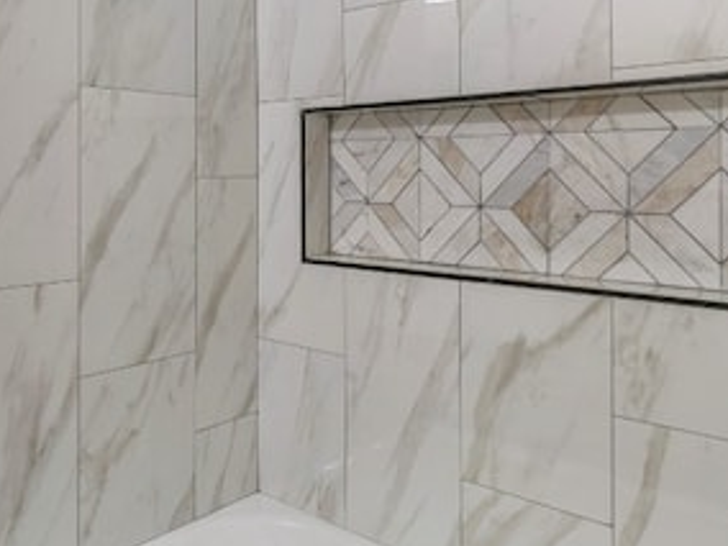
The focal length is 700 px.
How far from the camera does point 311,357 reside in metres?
1.77

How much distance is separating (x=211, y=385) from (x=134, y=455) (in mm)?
251

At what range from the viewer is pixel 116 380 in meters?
1.55

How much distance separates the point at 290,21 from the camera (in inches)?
67.6

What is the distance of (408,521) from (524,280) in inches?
24.6

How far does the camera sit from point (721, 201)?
1.27 m

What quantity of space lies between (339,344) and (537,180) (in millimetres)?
604

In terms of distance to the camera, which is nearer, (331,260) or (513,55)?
(513,55)

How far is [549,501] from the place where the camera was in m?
1.41

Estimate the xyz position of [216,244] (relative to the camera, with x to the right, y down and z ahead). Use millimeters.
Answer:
(-376, -75, 1737)

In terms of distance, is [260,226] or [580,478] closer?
[580,478]

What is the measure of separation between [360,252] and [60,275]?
28.5 inches

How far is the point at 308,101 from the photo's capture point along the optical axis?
1699mm

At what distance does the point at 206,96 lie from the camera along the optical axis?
1.67m

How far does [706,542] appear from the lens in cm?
124

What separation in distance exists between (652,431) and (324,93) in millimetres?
1005

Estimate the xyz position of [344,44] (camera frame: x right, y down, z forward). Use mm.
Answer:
(-50, -543, 1617)

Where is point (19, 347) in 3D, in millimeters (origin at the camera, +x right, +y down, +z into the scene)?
(-685, 144, 1353)

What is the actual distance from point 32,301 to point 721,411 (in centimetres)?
126

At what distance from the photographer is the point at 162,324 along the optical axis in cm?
163
